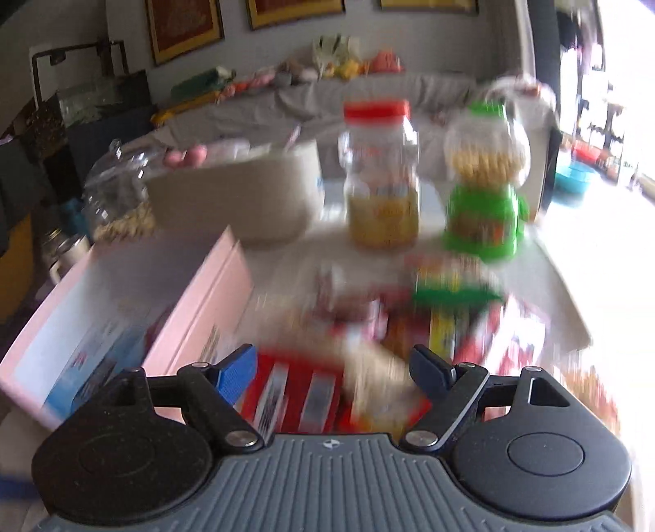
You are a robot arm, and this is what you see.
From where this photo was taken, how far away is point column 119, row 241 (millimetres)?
~259 millimetres
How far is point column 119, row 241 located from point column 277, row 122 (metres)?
~1.823 metres
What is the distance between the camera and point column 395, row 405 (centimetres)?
~16.5 centimetres
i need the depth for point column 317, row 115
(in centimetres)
~172.8 centimetres
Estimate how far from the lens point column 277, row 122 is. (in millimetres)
~1792 millimetres
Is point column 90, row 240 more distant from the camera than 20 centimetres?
yes
